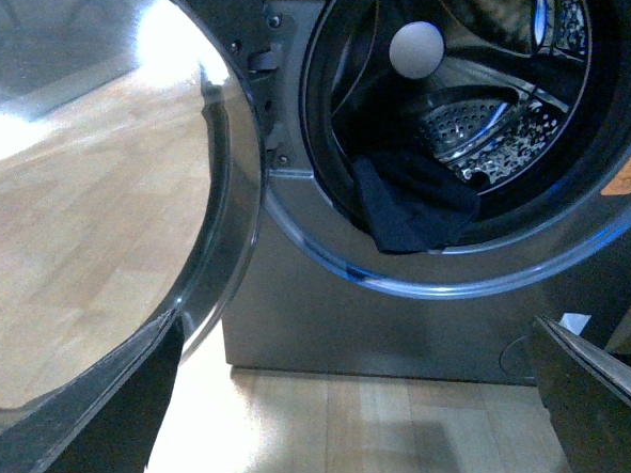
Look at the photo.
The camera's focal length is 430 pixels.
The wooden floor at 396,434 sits 26.8 in from the camera.
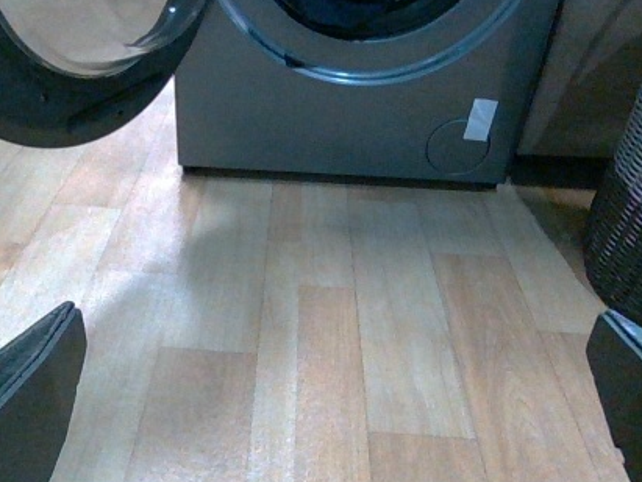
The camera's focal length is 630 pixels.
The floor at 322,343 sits 33.3 in from the camera.
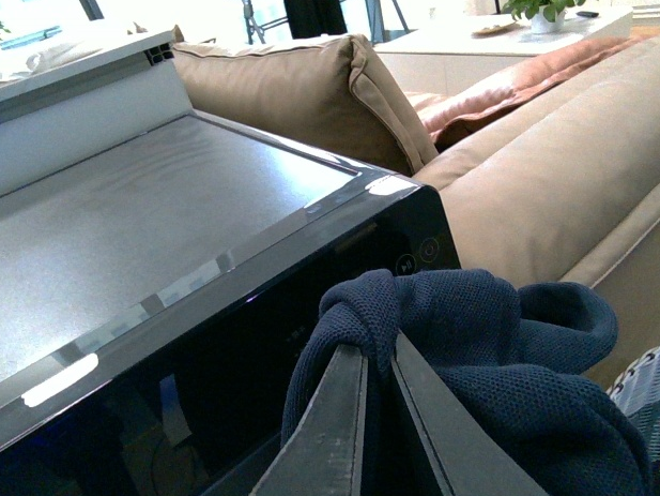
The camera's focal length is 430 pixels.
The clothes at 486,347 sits 4.4 in from the camera.
